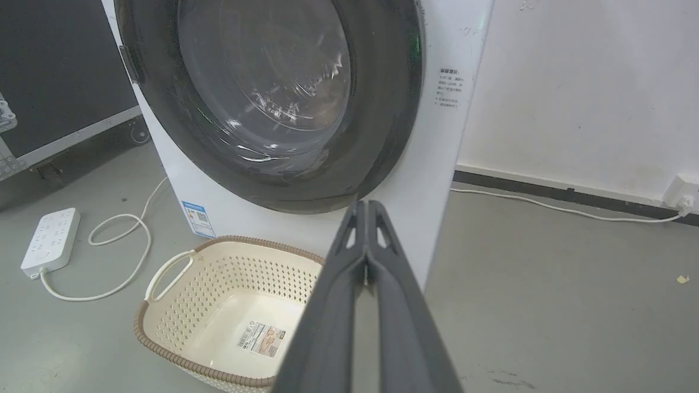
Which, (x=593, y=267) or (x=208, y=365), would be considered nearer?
(x=208, y=365)

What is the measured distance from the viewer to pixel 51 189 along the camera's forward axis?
40.96 inches

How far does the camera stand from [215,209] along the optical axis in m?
0.69

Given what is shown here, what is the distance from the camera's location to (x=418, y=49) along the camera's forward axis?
0.31m

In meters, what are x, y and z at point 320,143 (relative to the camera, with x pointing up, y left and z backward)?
(0.089, 0.050, -0.491)

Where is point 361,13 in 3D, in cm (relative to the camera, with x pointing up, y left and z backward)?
(20.9, -1.3, -32.6)

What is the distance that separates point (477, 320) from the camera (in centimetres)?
62.5

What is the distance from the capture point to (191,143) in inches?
21.53

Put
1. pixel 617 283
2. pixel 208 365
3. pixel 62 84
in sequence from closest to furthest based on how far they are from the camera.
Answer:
pixel 208 365 → pixel 617 283 → pixel 62 84

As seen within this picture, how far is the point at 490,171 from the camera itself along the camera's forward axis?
3.185 ft

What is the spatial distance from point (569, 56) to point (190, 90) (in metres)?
0.90

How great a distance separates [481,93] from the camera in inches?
33.36

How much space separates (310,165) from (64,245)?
0.79m

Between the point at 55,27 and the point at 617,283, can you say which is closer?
the point at 617,283

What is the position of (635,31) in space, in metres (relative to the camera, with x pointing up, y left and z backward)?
(0.402, -0.694, -0.639)

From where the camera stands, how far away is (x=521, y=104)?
0.82 meters

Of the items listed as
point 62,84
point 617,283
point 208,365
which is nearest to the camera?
point 208,365

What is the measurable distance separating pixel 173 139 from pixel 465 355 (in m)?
0.71

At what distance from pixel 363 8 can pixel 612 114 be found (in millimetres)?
832

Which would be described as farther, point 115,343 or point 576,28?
point 576,28

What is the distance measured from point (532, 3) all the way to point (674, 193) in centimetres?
71.2

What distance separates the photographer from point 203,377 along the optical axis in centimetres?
44.5

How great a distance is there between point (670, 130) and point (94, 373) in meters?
1.48
